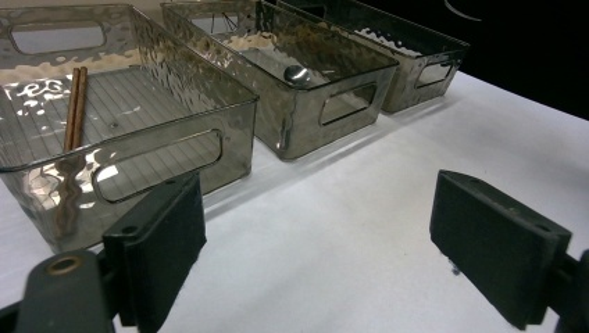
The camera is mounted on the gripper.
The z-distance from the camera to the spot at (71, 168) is 15.9 cm.
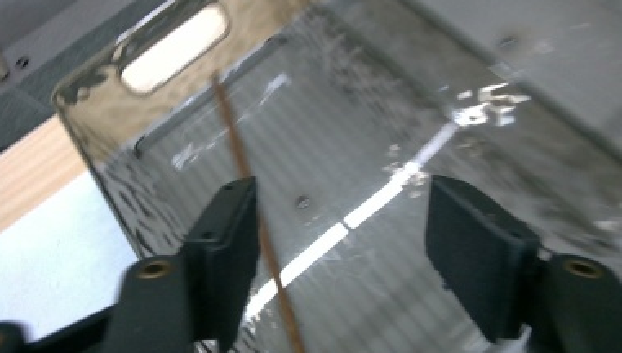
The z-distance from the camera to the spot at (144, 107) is 26.4 cm.
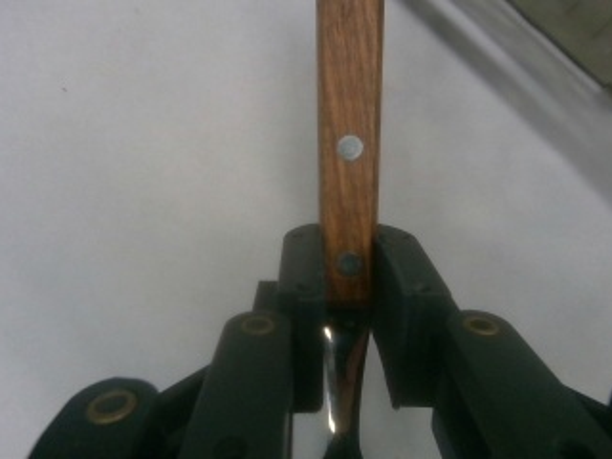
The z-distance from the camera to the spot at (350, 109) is 7.9 cm.
